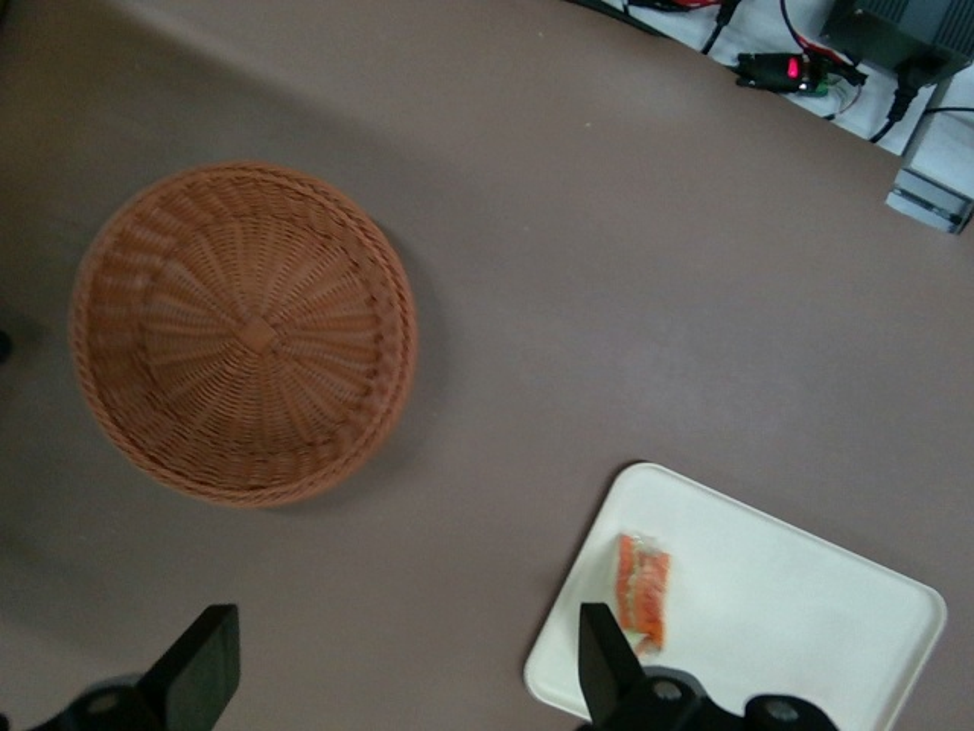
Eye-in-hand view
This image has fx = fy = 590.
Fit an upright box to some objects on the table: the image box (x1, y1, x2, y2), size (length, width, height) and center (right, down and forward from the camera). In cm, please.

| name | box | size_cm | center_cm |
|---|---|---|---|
| brown wicker basket | [72, 163, 417, 507] | [28.3, 28.1, 5.5] | [-20.9, -2.4, 53.0] |

